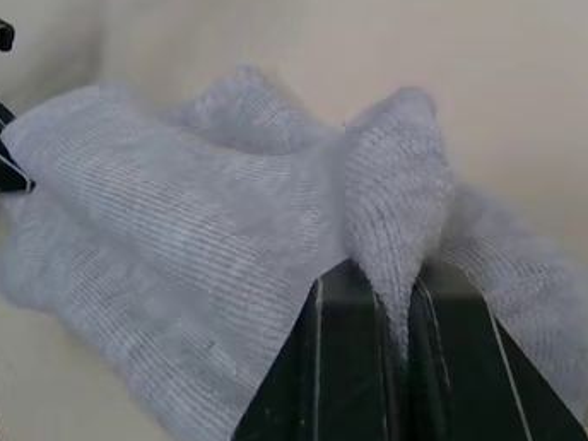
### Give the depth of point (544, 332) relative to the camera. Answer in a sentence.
It's roughly 106 millimeters from the lens.

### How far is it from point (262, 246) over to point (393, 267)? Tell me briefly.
Straight line: 40 millimeters.

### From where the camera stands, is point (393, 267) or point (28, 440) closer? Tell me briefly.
Point (393, 267), I think.

